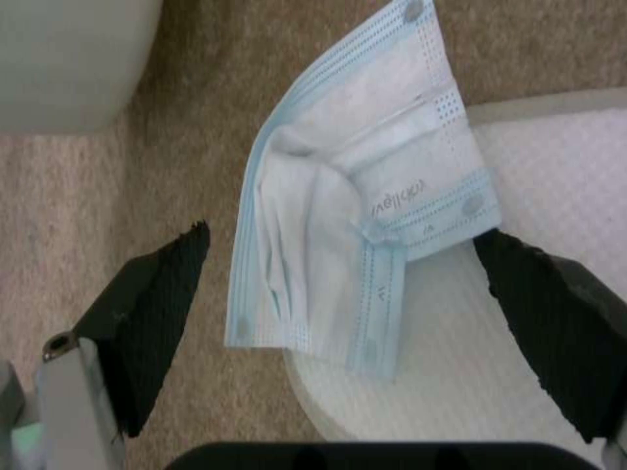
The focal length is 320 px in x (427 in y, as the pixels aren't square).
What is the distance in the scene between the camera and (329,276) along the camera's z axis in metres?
0.139

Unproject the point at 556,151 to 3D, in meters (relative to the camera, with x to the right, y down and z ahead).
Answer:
(0.086, -0.023, 0.112)

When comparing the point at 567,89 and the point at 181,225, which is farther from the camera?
the point at 181,225

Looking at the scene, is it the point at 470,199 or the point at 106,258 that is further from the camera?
the point at 106,258

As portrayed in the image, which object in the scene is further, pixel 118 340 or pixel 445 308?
pixel 445 308

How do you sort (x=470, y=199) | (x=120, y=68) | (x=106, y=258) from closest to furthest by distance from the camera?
1. (x=470, y=199)
2. (x=120, y=68)
3. (x=106, y=258)

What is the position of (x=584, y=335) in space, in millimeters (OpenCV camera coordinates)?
(65, 18, 76)

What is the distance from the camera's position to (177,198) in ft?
0.730

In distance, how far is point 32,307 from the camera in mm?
322

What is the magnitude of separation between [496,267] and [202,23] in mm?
212

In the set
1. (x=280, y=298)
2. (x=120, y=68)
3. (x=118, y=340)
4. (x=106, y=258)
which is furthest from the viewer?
(x=106, y=258)

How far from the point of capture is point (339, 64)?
0.495 ft

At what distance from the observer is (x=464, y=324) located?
131 mm

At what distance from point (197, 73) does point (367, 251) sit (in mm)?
160

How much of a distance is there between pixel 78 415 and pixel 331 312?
0.316ft

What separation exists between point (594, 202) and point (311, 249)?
0.102 metres

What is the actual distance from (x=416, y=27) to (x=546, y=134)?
0.063 metres

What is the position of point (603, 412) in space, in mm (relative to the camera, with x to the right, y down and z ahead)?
(66, 30, 72)

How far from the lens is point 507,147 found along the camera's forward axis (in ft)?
0.396

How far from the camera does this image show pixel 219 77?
0.678 feet

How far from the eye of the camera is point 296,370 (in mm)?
168

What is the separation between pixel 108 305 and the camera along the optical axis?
7.8 cm
